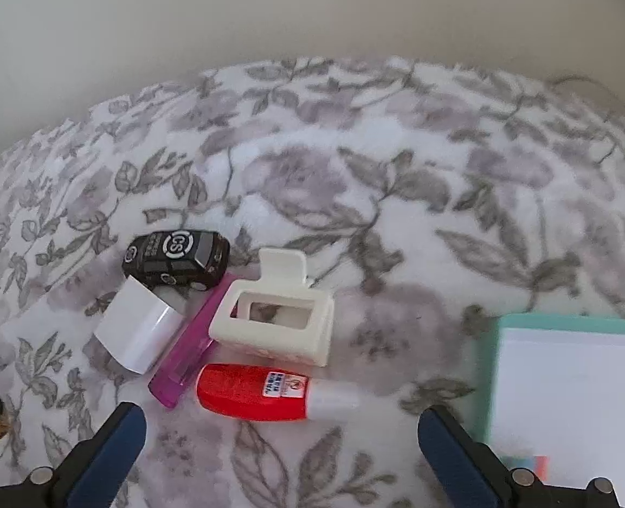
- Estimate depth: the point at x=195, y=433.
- 14.5 centimeters
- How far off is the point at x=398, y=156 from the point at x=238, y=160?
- 11.2 centimeters
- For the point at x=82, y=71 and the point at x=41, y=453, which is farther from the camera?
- the point at x=82, y=71
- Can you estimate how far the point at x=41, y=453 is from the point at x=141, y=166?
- 25.5 centimeters
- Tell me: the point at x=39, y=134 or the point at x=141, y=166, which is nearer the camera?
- the point at x=141, y=166
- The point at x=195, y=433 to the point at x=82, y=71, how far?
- 52.6 centimeters
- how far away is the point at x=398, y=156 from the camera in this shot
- 21.8 centimeters
